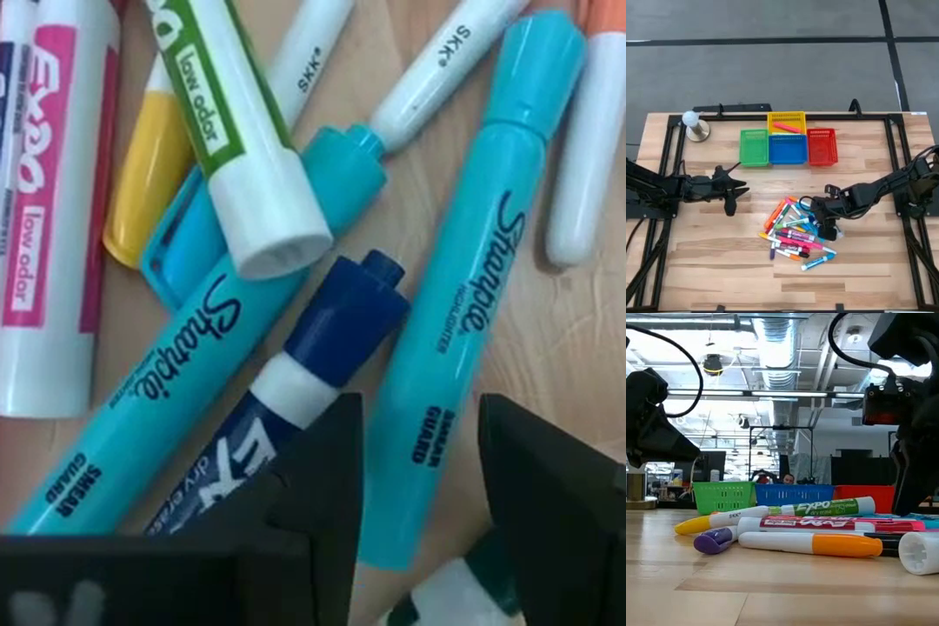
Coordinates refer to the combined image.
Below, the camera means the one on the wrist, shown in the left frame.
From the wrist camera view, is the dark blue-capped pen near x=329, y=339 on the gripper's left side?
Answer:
Yes.
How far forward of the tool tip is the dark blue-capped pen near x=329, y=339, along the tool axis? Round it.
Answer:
About 0.01 metres.
